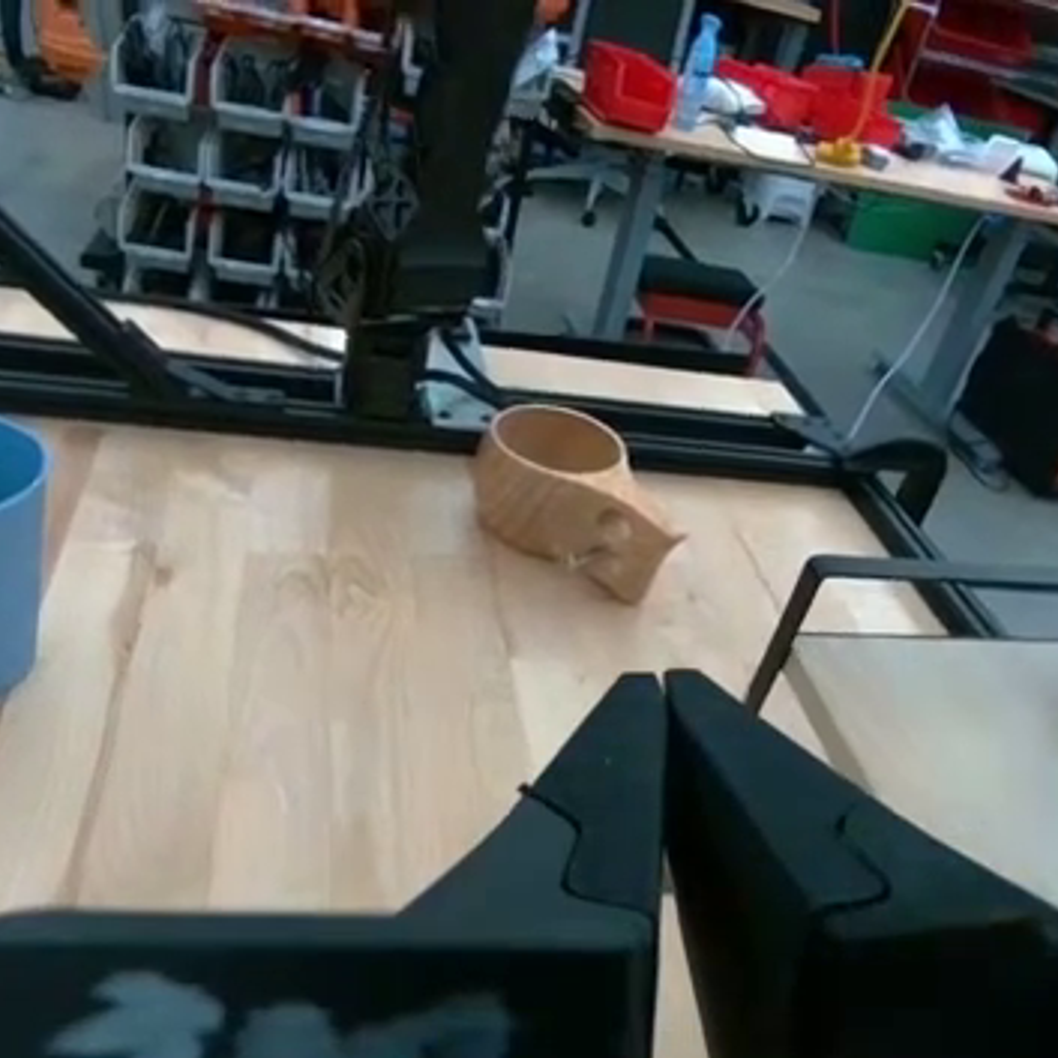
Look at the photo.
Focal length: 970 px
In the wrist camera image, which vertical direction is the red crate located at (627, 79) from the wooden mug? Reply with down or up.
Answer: up
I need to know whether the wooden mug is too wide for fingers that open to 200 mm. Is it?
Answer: No
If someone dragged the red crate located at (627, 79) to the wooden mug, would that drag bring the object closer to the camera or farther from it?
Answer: closer
